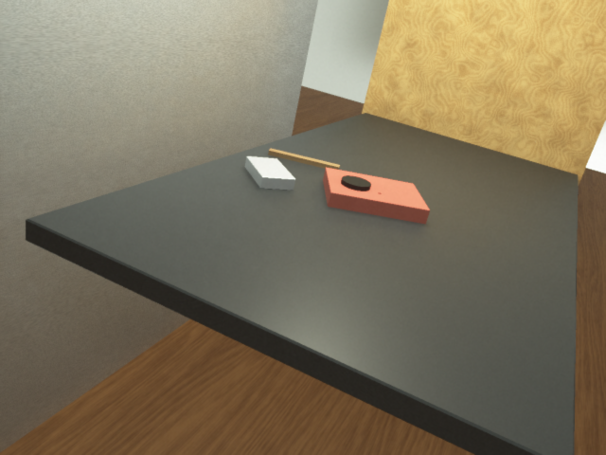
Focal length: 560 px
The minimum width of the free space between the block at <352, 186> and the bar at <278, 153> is 7 centimetres.
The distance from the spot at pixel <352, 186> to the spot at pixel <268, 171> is 14 centimetres.
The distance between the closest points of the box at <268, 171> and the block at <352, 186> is 6 centimetres.
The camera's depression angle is 23°.
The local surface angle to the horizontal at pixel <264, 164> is 0°.
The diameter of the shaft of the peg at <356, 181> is 5 centimetres.
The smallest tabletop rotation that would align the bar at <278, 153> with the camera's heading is 86°.
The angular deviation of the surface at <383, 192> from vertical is 90°.
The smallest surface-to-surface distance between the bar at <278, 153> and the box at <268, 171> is 8 centimetres.
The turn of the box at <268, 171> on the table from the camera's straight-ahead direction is 25°.
